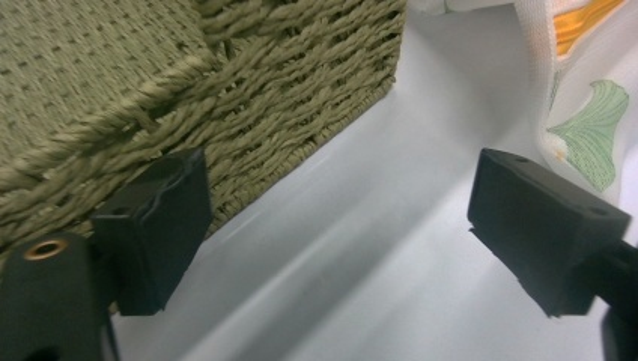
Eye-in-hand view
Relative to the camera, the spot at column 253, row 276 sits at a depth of 13 cm.
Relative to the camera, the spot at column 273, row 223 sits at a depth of 14 cm.
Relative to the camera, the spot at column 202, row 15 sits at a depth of 9 cm.
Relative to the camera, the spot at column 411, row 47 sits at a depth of 20 cm.
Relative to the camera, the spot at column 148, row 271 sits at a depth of 7 cm.
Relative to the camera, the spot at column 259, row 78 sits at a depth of 11 cm.
